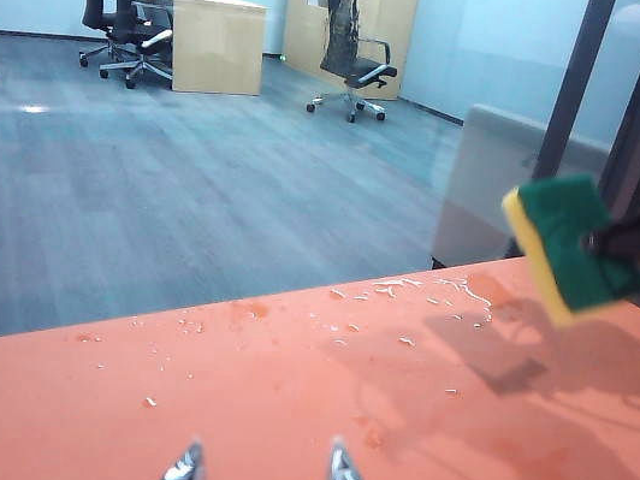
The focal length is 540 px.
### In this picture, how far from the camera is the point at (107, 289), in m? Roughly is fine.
approx. 1.61 meters

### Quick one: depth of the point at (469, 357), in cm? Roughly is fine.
approx. 50 centimeters

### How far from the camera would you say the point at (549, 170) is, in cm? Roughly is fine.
approx. 82 centimeters

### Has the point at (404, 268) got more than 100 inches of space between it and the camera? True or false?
false

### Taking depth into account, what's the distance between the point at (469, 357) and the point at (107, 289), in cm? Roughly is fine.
approx. 134 centimeters

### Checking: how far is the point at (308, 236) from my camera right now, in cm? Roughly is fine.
approx. 213 centimeters

